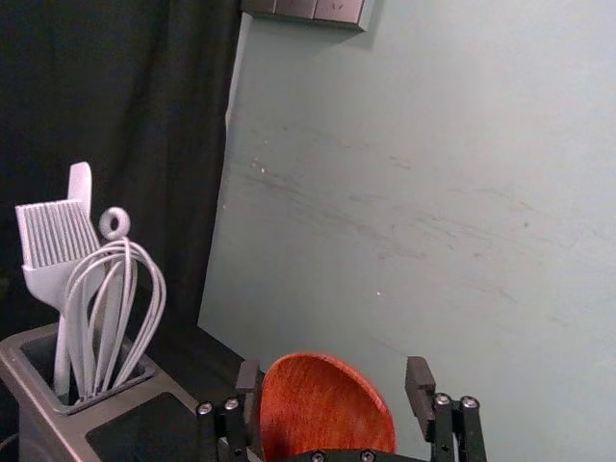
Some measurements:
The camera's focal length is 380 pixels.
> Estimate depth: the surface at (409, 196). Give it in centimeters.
64.9 centimeters
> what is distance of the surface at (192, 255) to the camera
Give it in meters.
0.879 meters
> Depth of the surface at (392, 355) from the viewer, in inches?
27.9 inches
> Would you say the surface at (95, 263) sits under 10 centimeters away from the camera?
no
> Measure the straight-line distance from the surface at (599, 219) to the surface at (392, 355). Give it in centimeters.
39.6 centimeters
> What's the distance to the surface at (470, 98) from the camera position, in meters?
0.576 meters
